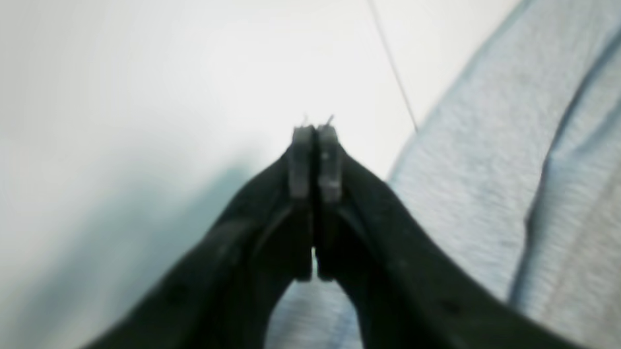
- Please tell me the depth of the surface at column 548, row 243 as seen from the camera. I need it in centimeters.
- approx. 20.2 cm
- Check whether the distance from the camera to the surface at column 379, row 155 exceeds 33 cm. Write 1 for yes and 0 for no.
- 0
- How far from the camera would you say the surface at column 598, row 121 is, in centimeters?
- approx. 20.8 cm
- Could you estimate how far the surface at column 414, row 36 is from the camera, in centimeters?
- approx. 20.4 cm
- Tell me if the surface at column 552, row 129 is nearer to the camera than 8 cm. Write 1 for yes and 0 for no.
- 0
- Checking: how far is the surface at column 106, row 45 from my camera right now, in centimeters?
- approx. 19.5 cm
